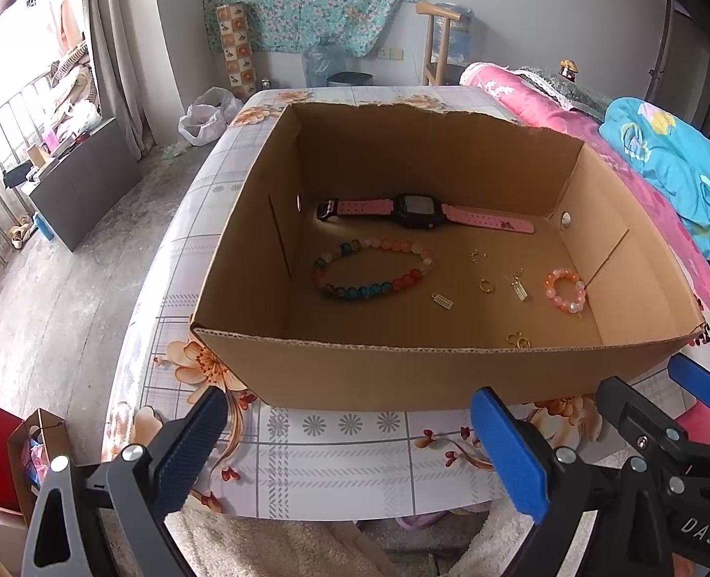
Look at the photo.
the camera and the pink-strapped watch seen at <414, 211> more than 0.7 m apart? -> no
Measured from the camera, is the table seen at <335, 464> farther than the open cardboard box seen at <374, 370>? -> yes
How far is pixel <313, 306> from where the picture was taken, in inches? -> 9.2 in
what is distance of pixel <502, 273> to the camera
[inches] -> 9.9 in
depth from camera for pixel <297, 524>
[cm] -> 17.4 cm
